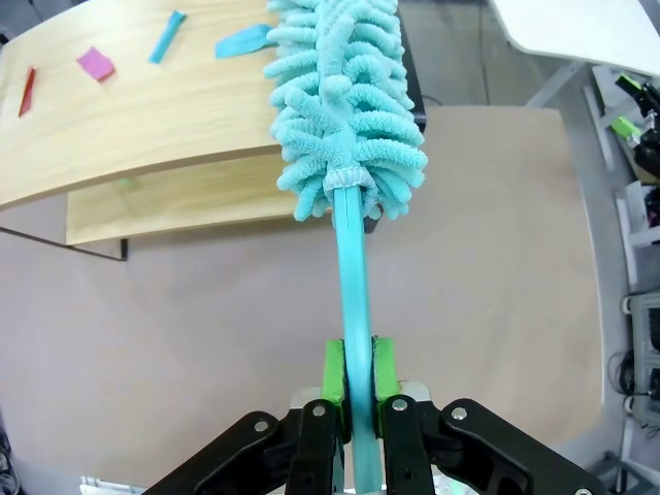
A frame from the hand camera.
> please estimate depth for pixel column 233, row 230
56.0 centimetres
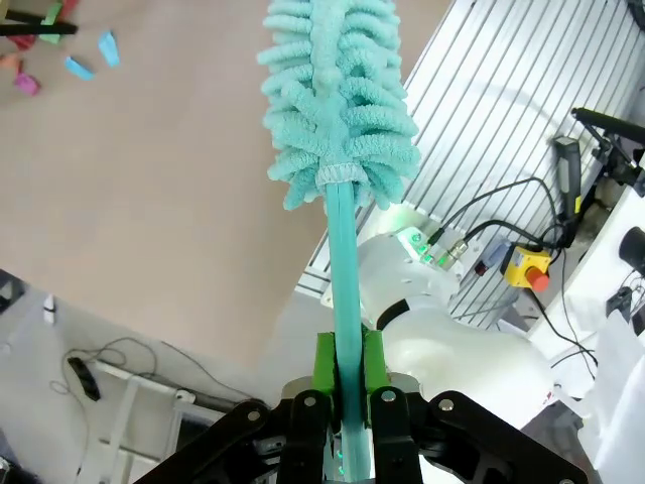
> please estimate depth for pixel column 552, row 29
48.2 centimetres
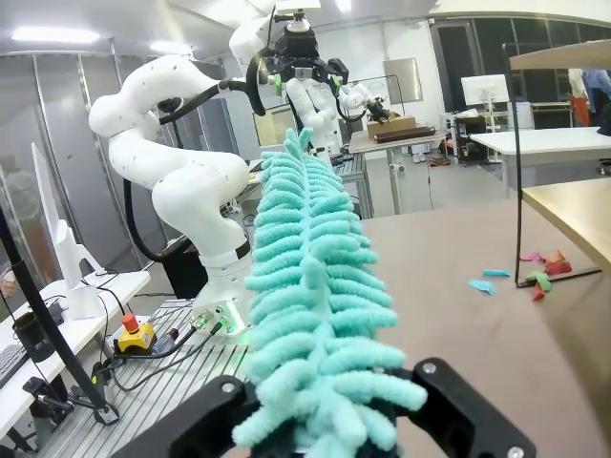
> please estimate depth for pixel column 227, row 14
350.4 centimetres
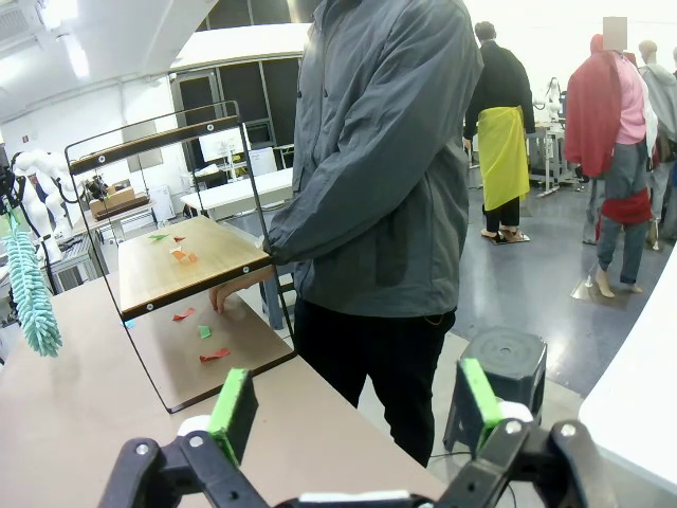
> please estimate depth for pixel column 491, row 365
107.8 centimetres
